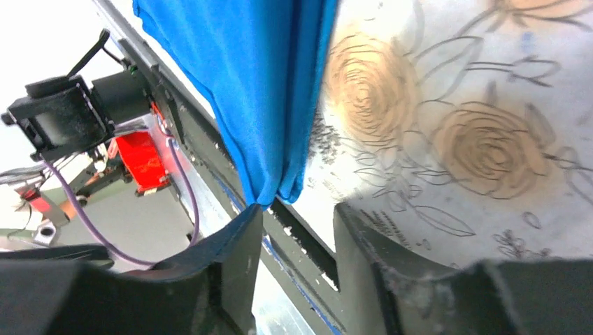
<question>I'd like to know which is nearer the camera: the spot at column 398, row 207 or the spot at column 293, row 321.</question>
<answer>spot at column 398, row 207</answer>
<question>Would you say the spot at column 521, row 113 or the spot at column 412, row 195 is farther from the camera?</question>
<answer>spot at column 412, row 195</answer>
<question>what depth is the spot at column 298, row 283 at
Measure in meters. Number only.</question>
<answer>0.266</answer>
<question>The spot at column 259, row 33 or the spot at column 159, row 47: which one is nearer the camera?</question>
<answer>spot at column 259, row 33</answer>
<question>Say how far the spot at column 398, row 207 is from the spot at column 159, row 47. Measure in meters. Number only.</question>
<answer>0.293</answer>
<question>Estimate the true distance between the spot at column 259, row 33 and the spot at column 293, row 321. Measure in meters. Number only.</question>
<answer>0.338</answer>
